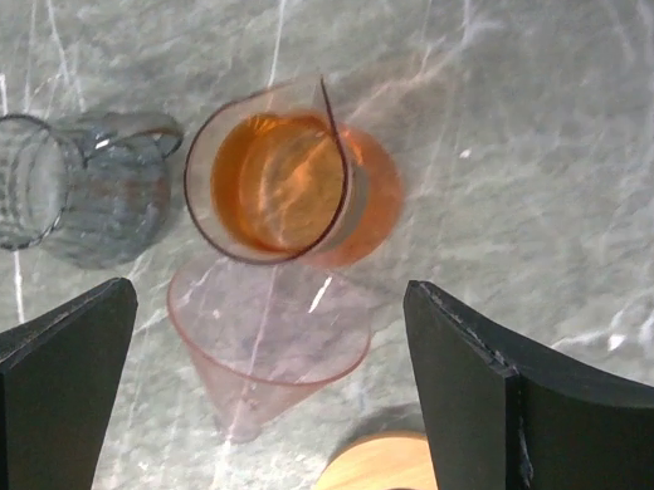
Q: Of the two, the point at 366,138 and the point at 117,145, which is closest to the camera? Tell me briefly.
A: That would be the point at 117,145.
Q: how far between the point at 366,138 and the point at 487,245
Tell me briefly.
A: That's roughly 9.8 centimeters.
Q: Next: the point at 487,245 or the point at 338,229, which is closer to the camera? Tell me briefly.
A: It looks like the point at 338,229 is nearer.
Q: Tell which is farther away: the point at 652,294 or the point at 176,1. Tell me briefly.
A: The point at 176,1 is farther.
